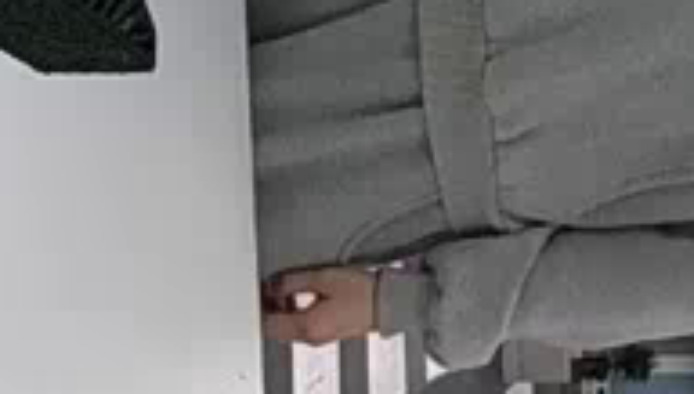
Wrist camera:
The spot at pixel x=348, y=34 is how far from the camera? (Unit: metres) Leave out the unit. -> 0.63
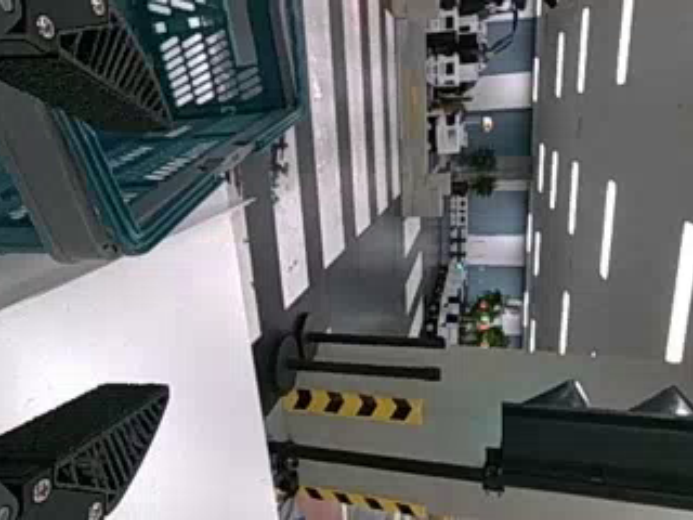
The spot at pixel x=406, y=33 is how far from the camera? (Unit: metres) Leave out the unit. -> 6.41
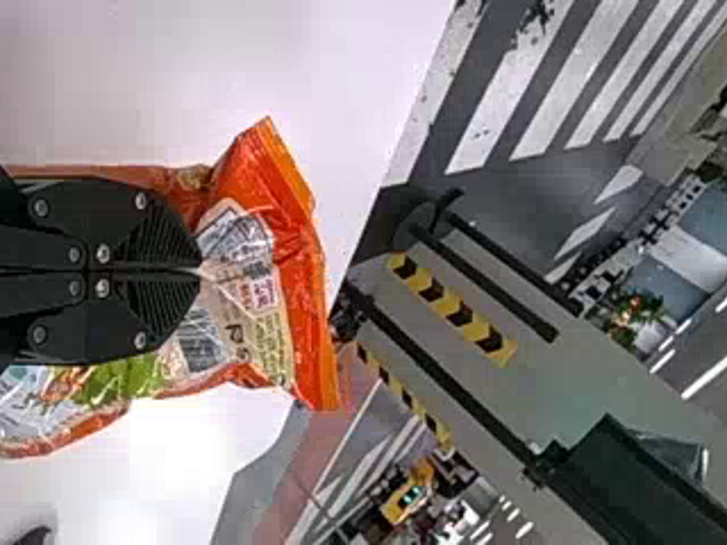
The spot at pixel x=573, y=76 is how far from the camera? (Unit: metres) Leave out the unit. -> 2.80
